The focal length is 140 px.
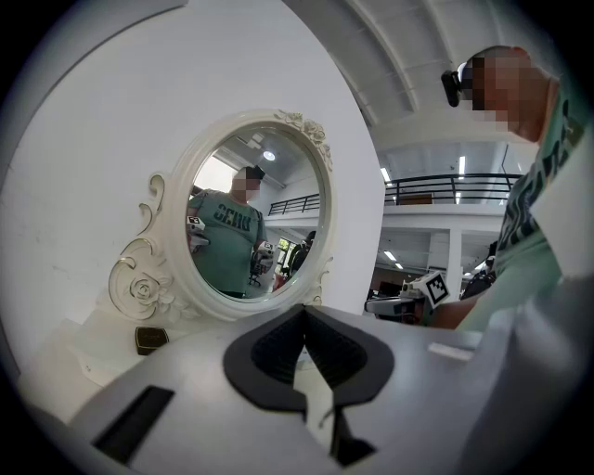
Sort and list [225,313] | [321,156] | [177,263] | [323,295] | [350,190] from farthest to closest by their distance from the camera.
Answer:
[350,190], [323,295], [321,156], [225,313], [177,263]

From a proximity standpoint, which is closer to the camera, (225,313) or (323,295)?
(225,313)

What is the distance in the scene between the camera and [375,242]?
1067 millimetres

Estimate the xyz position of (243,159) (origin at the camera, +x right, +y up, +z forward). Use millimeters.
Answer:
(-162, 227, 363)

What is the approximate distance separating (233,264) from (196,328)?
0.641 ft

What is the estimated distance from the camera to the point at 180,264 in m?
0.240

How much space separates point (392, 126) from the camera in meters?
3.448

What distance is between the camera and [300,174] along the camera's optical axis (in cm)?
51.5

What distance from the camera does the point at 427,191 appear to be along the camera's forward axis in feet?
8.198

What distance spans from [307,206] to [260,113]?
36.1cm

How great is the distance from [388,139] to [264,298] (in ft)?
17.932

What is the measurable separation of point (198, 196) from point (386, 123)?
5.974 m

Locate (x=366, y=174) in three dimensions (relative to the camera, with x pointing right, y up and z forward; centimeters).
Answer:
(45.8, 42.6, 86.6)

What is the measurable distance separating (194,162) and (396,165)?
19.116ft

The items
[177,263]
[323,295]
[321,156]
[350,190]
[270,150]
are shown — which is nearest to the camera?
[177,263]

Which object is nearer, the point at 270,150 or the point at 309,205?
the point at 270,150

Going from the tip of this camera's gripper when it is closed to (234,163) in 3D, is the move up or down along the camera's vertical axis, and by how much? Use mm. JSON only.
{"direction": "up", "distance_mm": 257}

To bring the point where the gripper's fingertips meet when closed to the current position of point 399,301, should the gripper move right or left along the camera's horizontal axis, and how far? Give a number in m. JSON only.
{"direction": "right", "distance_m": 0.199}

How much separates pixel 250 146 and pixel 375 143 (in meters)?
5.248

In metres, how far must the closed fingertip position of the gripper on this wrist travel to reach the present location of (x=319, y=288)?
0.476

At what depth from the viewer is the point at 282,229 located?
0.480 m

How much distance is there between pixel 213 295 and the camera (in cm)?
29.0

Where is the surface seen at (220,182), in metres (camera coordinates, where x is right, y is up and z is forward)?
(-0.206, 0.143, 0.325)

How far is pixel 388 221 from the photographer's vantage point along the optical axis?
279.4cm

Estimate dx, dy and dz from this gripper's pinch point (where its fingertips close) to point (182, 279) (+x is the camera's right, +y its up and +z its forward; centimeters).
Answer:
(-25.7, -3.8, 13.2)

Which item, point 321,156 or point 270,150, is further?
point 321,156

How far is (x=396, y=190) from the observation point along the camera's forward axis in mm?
3017
